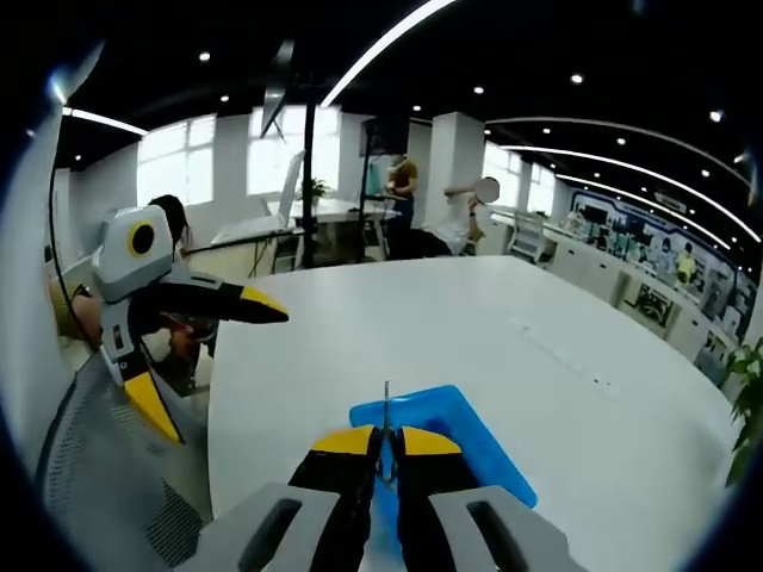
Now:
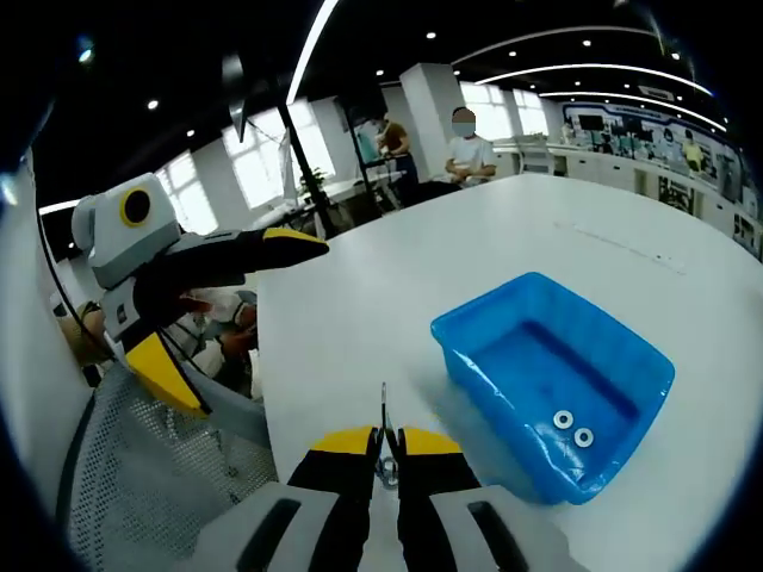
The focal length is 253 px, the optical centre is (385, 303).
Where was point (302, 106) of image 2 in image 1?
[333, 113]
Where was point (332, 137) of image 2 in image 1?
[347, 154]
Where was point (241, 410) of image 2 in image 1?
[190, 421]
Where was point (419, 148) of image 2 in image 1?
[423, 193]
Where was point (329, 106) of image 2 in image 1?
[357, 125]
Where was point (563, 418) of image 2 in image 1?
hidden
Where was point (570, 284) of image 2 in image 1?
[497, 392]
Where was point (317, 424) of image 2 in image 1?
[251, 450]
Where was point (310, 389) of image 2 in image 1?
[251, 418]
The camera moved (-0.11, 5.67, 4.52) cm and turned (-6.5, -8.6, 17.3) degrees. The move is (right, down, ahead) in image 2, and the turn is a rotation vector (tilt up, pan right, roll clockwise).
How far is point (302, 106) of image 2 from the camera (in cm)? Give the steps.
In image 1: (333, 113)
Lens distortion: too large to triangulate
Depth by eye ≈ 309.4 cm
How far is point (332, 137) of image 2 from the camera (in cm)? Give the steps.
In image 1: (347, 154)
Lens distortion: too large to triangulate
Depth by eye ≈ 353.3 cm
